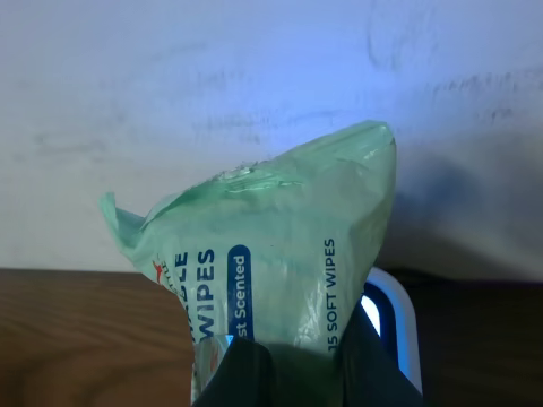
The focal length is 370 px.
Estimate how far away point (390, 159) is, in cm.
8.9
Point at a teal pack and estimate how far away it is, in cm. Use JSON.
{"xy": [259, 243], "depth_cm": 8.0}
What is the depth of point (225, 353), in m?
0.07
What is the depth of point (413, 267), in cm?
24.1
